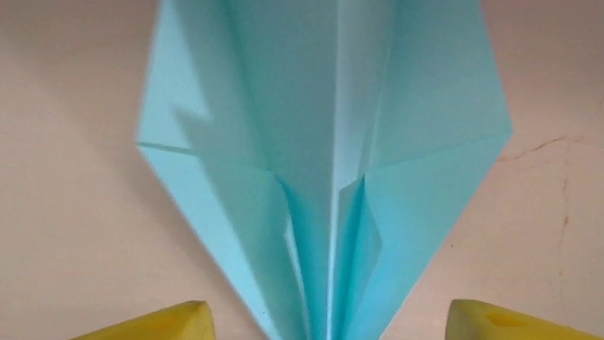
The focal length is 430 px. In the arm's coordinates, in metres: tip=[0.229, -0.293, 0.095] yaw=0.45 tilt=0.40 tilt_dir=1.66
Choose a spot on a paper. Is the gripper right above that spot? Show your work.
Paper: pixel (325, 123)
Where the gripper would land: (303, 248)
Gap right in the picture ≈ 0.008 m
Gap up in the picture ≈ 0.045 m
Picture right, in the arm's axes = (cos(yaw), sin(yaw)) = (cos(0.45), sin(0.45)) = (0.900, 0.435)
Picture up, in the arm's axes = (-sin(yaw), cos(yaw)) = (-0.435, 0.900)
Move = gap right · picture right + gap up · picture up = 0.008 · (0.900, 0.435) + 0.045 · (-0.435, 0.900) = (-0.012, 0.044) m
Target = tip + move = (0.229, -0.293) + (-0.012, 0.044) = (0.217, -0.249) m
Length of the move = √((-0.012)² + 0.044²) = 0.046 m
Lined up (within 0.02 m)? 0.046 ≥ 0.02, so no
